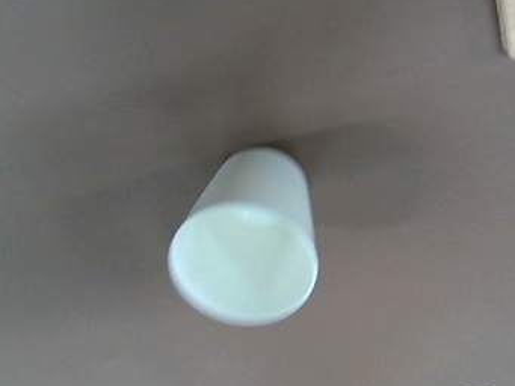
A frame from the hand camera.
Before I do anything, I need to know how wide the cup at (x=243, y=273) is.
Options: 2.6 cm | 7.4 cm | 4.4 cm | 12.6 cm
7.4 cm

